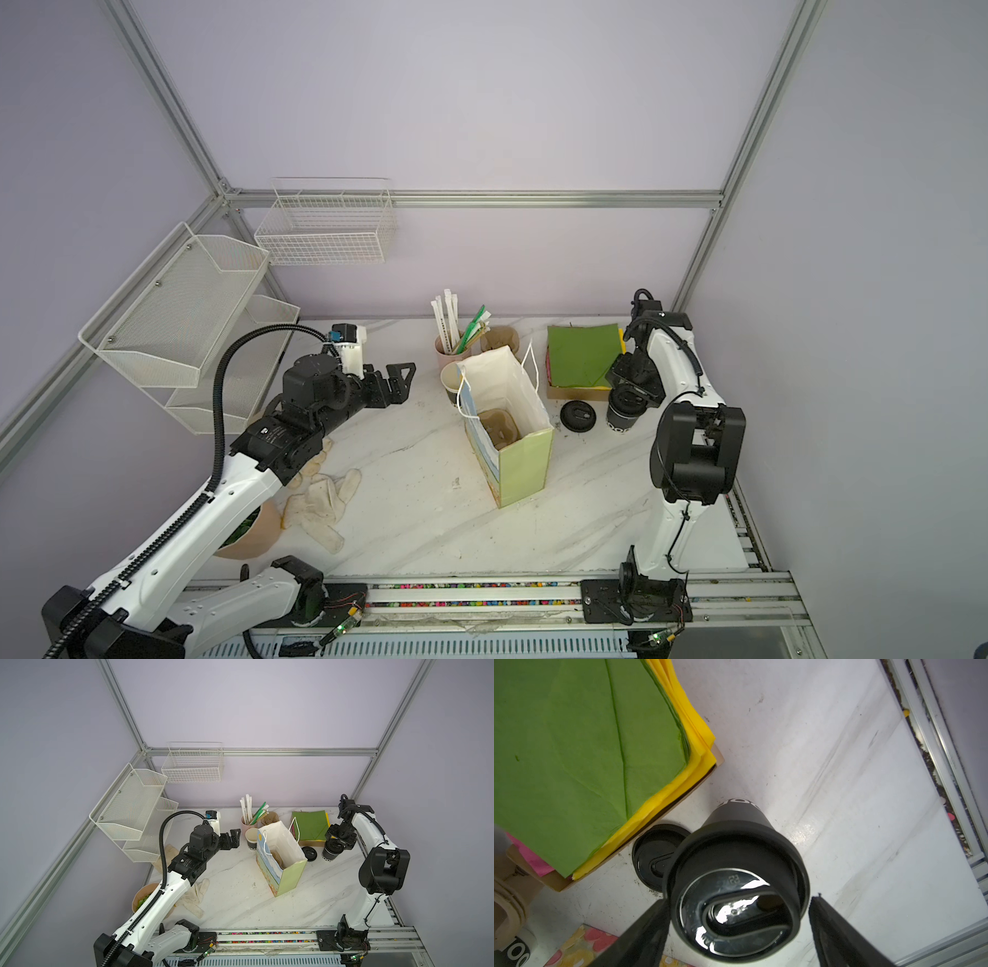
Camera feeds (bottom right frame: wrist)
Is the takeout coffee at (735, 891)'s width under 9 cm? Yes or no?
Yes
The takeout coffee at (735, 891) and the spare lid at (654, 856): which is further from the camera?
The spare lid, I'd say.
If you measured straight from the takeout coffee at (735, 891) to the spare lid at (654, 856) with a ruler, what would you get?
They're about 6.2 in apart.
